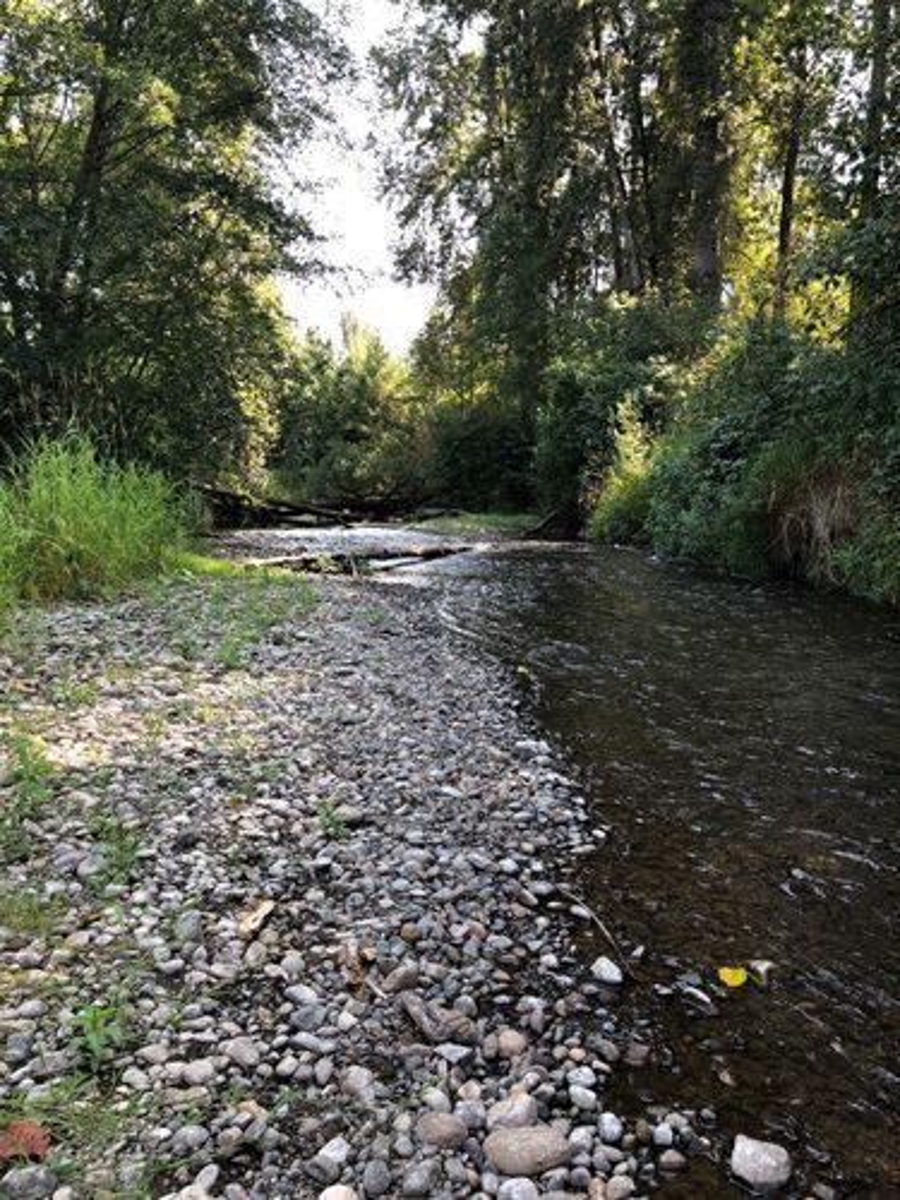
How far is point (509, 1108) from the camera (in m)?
2.076
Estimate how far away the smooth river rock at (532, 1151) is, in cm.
195.7
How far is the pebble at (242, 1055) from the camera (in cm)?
223.2
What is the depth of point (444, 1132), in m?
2.029
